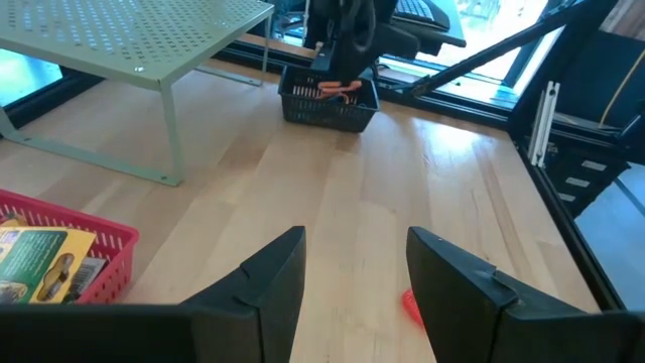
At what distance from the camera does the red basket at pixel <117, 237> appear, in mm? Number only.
258

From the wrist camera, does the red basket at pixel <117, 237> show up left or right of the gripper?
left

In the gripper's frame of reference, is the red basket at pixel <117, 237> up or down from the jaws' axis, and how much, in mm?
down by 72

